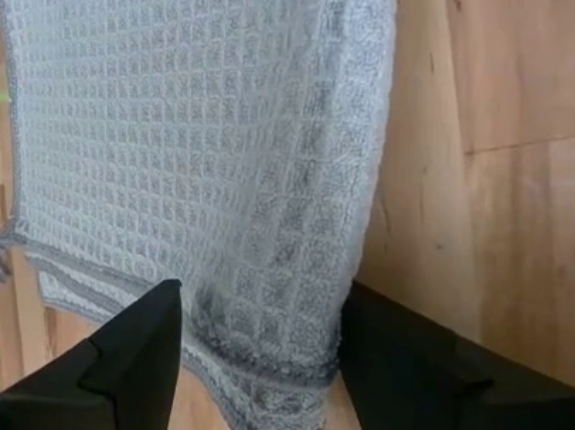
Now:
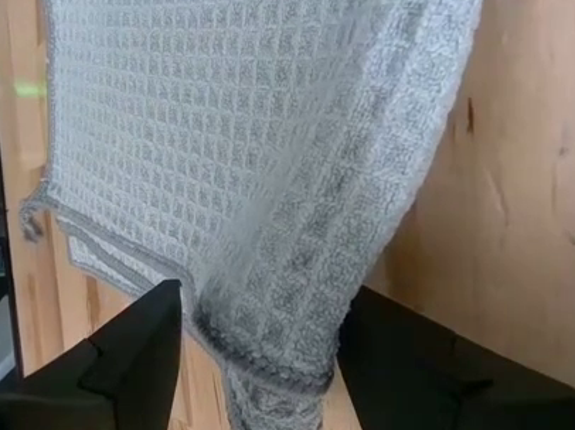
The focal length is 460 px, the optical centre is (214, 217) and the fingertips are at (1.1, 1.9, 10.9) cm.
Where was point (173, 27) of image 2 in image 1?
[127, 51]
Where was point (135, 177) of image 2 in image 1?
[100, 200]
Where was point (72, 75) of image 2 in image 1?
[35, 112]
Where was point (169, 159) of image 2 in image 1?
[131, 178]
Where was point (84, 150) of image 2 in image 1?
[49, 183]
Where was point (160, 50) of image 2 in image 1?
[117, 74]
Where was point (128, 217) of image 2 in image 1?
[95, 241]
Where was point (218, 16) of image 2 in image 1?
[168, 36]
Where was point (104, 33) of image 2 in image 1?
[63, 66]
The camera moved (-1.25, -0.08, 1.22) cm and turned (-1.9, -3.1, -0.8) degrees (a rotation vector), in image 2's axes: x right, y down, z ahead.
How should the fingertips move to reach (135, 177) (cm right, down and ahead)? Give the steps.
In image 1: (100, 200)
Lens distortion: small
Without the rotation = (100, 200) rotated by (1.9, 3.1, 0.8) degrees = (126, 184)
Disparity in x = 126 - 135 = -9 px, too small to triangulate
Estimated depth ~ 18.1 cm
Right of the camera = (x - centre x) * depth / focal length = (135 - 214) * 18.1 / 460 = -3.1 cm
Down from the camera = (y - centre y) * depth / focal length = (177 - 217) * 18.1 / 460 = -1.6 cm
From the fingertips = (right, down, depth) - fingertips = (-3.1, -1.6, 18.1) - (1.1, 1.9, 10.9) = (-4.2, -3.5, 7.2) cm
Between the fingers? no
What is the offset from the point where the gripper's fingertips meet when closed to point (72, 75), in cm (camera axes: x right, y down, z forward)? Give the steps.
In image 1: (35, 112)
Lens distortion: too large to triangulate
Estimated depth ~ 22.0 cm
Right of the camera = (x - centre x) * depth / focal length = (72 - 214) * 22.0 / 460 = -6.8 cm
Down from the camera = (y - centre y) * depth / focal length = (75 - 217) * 22.0 / 460 = -6.8 cm
From the fingertips = (right, down, depth) - fingertips = (-6.8, -6.8, 22.0) - (1.1, 1.9, 10.9) = (-7.9, -8.7, 11.1) cm
Between the fingers? no
